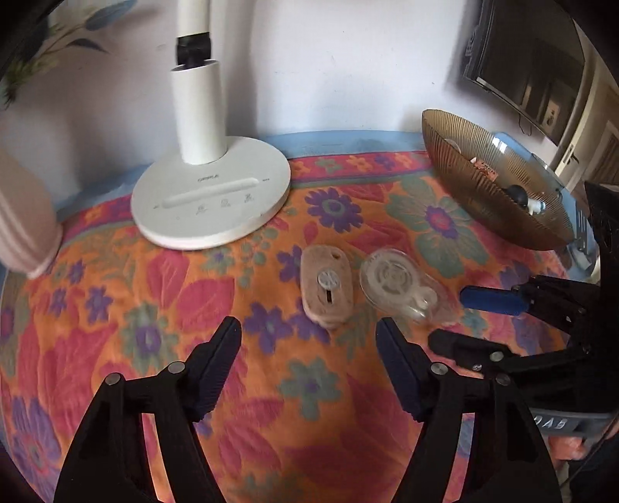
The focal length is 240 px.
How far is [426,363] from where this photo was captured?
7.5 centimetres

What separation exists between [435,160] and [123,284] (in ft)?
1.049

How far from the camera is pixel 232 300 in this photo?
0.486ft

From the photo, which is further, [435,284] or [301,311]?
[435,284]

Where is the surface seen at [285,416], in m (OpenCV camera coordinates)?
(-0.012, 0.087, 0.110)

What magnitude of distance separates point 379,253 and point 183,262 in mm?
144

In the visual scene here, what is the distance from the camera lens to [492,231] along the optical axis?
0.712 ft

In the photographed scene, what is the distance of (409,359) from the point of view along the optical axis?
78mm

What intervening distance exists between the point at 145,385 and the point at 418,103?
1.658 feet

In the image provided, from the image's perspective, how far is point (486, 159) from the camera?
301mm

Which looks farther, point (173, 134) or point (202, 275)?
point (173, 134)

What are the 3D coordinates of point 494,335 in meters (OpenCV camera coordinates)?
(0.159, 0.065, 0.147)

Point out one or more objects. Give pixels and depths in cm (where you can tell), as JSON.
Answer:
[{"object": "clear correction-tape dispenser", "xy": [399, 284]}, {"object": "dark screen", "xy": [530, 66]}, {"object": "ribbed amber bowl", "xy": [464, 182], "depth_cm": 18.5}, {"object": "beige oval case", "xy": [327, 288], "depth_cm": 14.9}, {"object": "white ribbed vase", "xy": [23, 224]}]

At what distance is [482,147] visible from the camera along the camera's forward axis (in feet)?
0.969

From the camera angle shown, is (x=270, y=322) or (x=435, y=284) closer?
(x=270, y=322)

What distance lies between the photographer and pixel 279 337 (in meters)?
0.137

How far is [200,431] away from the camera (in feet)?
0.318

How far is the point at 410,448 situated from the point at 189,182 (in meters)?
0.265
